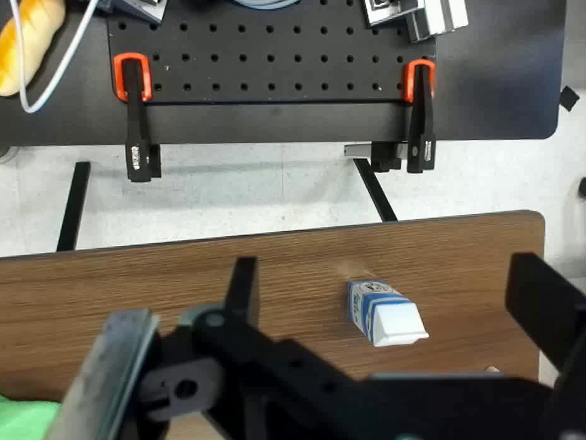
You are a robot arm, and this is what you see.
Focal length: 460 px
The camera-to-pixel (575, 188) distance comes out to 1.389 meters.
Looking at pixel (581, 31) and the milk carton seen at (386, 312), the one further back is pixel (581, 31).
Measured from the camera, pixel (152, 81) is 0.419 meters away.
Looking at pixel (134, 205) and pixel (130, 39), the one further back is pixel (134, 205).
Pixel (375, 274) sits 0.489 meters from the camera.
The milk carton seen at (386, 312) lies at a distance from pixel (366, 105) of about 0.208 meters.
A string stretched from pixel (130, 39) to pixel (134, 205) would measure 0.754 meters.
